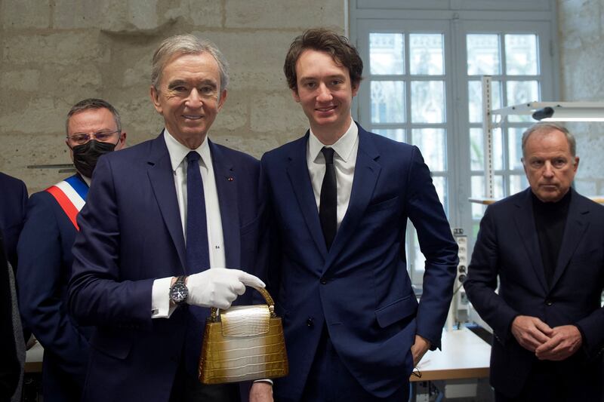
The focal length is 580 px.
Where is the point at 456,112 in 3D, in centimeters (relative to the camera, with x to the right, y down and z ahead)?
(133, -76, 497)

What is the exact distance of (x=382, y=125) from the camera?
492cm

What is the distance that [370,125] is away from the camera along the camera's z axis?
4.91 meters

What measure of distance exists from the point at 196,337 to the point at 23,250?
78 centimetres

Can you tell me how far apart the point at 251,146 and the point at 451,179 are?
2.28 meters

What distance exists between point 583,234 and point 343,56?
1.19 m

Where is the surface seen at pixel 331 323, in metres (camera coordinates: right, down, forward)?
(0.08, 0.34, 1.59)

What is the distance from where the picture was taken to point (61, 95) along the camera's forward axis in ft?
10.8

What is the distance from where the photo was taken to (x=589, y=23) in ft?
15.5

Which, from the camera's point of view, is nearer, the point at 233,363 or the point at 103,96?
the point at 233,363

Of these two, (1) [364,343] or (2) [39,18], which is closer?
(1) [364,343]

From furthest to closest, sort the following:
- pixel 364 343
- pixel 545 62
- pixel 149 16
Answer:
pixel 545 62
pixel 149 16
pixel 364 343

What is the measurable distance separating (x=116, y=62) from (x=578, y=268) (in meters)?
2.63

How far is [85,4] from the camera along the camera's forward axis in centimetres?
331

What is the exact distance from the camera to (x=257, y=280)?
1.40 m

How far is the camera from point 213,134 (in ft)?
11.0

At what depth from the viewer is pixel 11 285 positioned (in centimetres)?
136

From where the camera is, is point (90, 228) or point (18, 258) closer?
point (90, 228)

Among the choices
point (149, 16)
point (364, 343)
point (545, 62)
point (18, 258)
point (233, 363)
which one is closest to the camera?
point (233, 363)

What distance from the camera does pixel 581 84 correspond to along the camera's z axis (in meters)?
4.84

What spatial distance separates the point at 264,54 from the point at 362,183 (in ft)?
6.34

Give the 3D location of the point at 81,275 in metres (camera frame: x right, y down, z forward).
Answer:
(-0.53, 0.18, 1.39)

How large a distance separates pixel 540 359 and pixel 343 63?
130 centimetres
